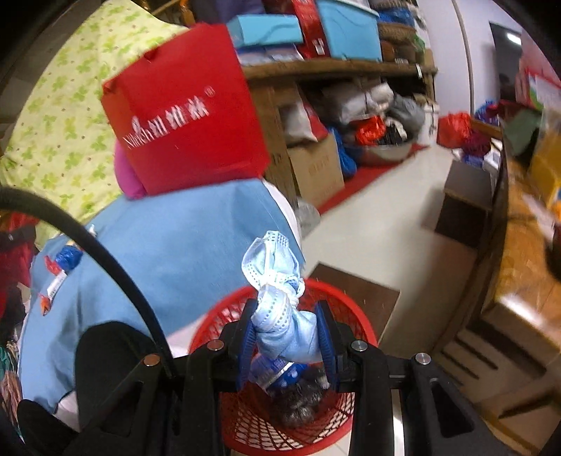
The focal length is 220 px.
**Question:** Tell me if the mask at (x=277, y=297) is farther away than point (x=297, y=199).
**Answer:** no

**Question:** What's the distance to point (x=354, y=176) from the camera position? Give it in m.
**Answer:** 1.119 m

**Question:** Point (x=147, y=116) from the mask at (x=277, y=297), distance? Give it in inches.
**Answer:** 16.3 in

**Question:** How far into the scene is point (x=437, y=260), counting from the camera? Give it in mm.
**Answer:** 635 mm

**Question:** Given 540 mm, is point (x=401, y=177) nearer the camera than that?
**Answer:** no

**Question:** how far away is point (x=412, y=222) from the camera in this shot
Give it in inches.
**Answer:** 31.3 in

